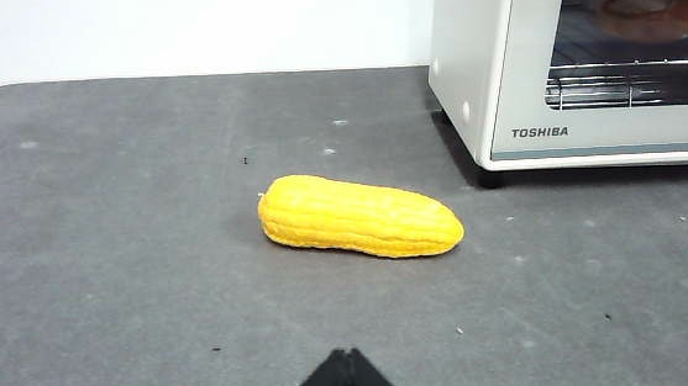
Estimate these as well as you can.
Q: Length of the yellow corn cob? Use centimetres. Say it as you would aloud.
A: thirteen centimetres
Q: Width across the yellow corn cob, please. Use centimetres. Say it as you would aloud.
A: four centimetres
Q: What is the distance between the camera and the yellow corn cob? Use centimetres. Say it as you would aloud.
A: thirty-six centimetres
